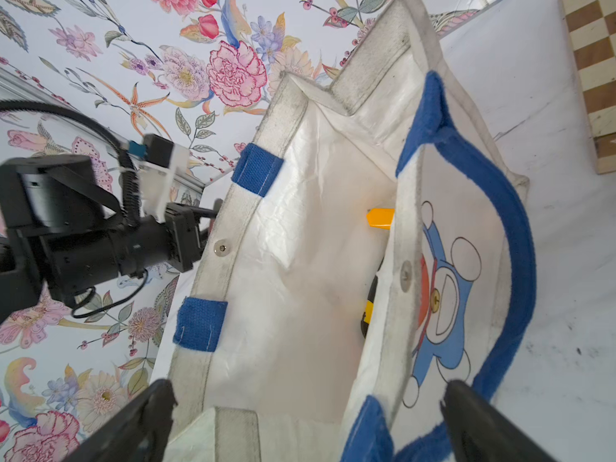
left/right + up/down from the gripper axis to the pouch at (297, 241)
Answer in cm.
It's 1.2 centimetres to the left and 4.3 centimetres down.
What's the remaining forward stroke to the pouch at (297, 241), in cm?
19.6 centimetres forward.
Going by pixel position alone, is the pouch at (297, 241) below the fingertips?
No.
